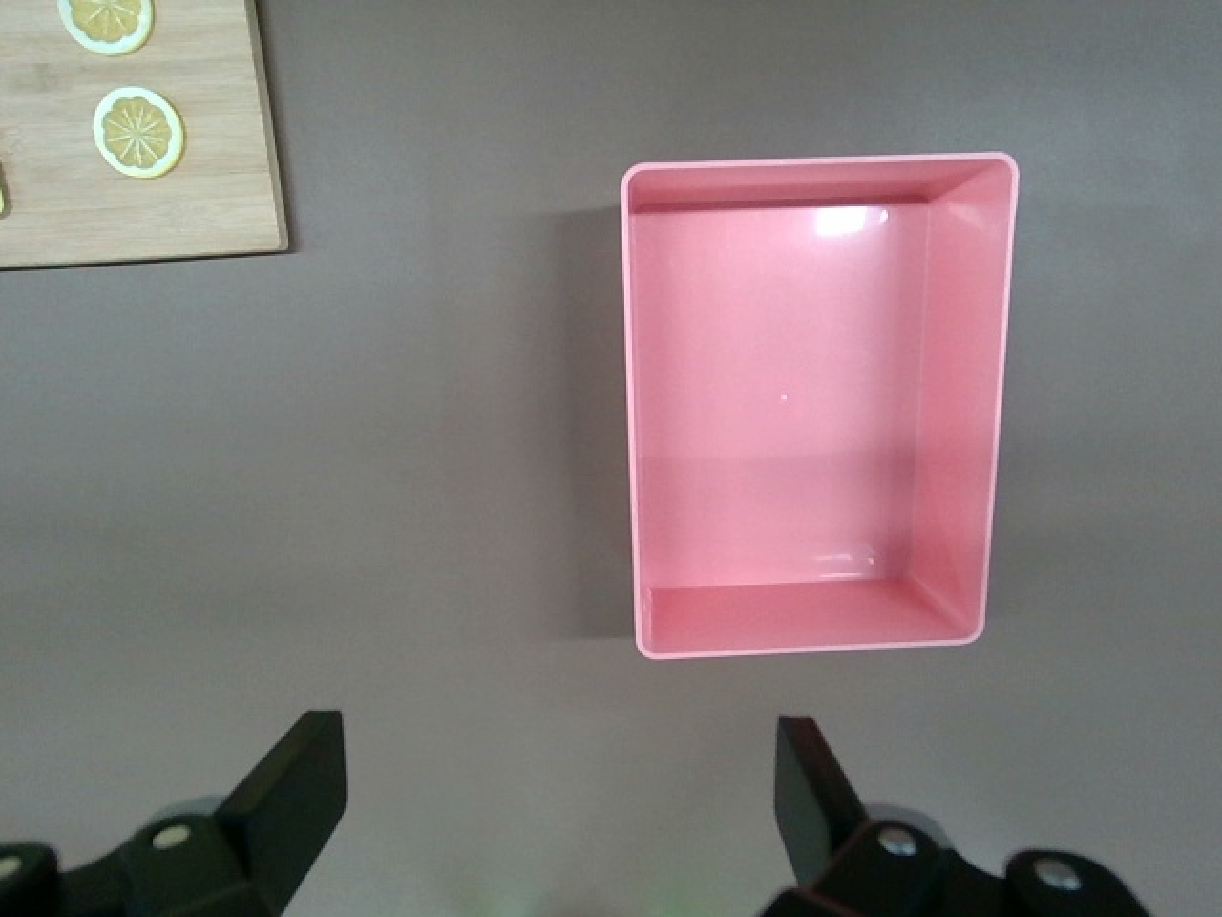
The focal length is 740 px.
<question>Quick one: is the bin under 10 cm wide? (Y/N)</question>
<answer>N</answer>
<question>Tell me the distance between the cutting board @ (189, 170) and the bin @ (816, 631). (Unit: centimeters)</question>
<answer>Around 55.0 cm</answer>
